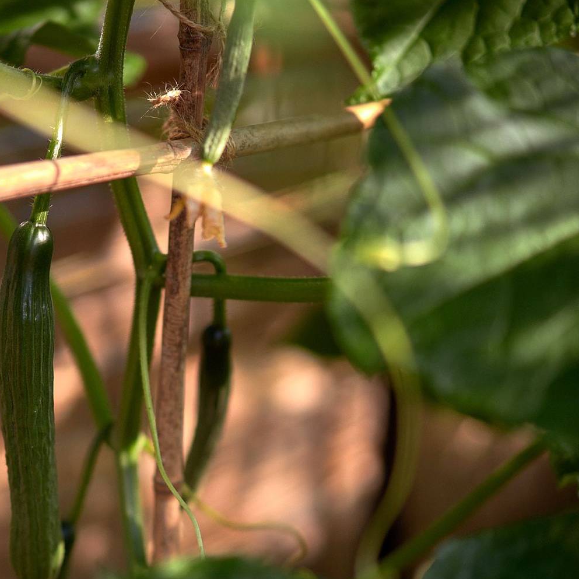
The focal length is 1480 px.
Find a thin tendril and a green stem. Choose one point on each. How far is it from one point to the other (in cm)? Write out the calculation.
Thin tendril: at (149, 407), depth ≈ 65.2 cm
Green stem: at (131, 429), depth ≈ 73.1 cm
Offset across the image ≈ 1.6 cm
Depth offset = 73.1 − 65.2 = 7.9 cm
Total distance = √(offset across the image² + depth offset²) = √(1.6² + 7.9²) = 8.1 cm
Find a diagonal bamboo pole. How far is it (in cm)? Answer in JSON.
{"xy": [139, 161], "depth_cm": 59.5}
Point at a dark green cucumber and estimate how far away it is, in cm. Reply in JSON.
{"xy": [28, 403], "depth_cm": 64.3}
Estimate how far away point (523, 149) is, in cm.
58.2
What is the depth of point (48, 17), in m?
0.822
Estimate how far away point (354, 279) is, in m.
0.550
